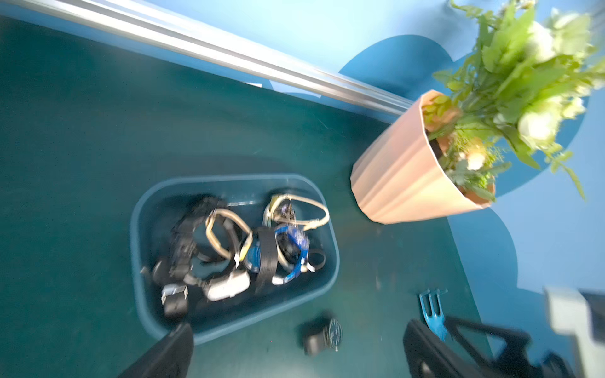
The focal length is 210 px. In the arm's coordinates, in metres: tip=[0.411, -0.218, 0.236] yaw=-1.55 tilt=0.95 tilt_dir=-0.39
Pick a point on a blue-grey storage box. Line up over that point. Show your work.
Blue-grey storage box: pixel (215, 318)
Spot straight below the gripper: (225, 298)
Offset right in the image ≈ -0.004 m
Offset up in the image ≈ -0.021 m
Image right, in the arm's axes = (cos(yaw), sin(yaw)) = (cos(-1.55), sin(-1.55)) = (0.021, -1.000)
Image up, in the arm's axes = (-sin(yaw), cos(yaw)) = (1.000, 0.021)
Move = offset right * image right + offset up * image up = -0.004 * (0.021, -1.000) + (-0.021) * (1.000, 0.021) = (-0.021, 0.004) m
Goal = tip + move = (0.411, -0.218) + (-0.021, 0.004) = (0.390, -0.214) m
Length of the move = sqrt((-0.021)^2 + 0.004^2) = 0.021 m
Lined up already (within 0.02 m)? 0.021 >= 0.02, so no
